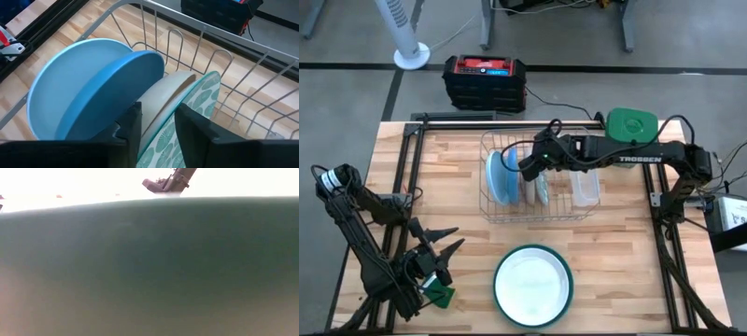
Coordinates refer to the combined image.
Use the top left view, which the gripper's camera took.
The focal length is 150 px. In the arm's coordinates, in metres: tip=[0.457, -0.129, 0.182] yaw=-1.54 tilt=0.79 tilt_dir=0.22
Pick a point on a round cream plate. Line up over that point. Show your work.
Round cream plate: pixel (160, 101)
Going straight down, the gripper lands at: (164, 109)
Error right in the image ≈ -0.001 m
Error up in the image ≈ 0.003 m
Image right, in the arm's axes = (cos(yaw), sin(yaw)) = (cos(-1.54), sin(-1.54)) = (0.031, -1.000)
Image up, in the arm's axes = (-sin(yaw), cos(yaw)) = (1.000, 0.031)
Move = error right × image right + error up × image up = -0.001 × (0.031, -1.000) + 0.003 × (1.000, 0.031) = (0.003, 0.001) m
Target = tip + move = (0.457, -0.129) + (0.003, 0.001) = (0.460, -0.128) m
Distance to move = √(0.003² + 0.001²) = 0.003 m
Lined up before moving (within 0.02 m)? 0.003 < 0.02, so yes
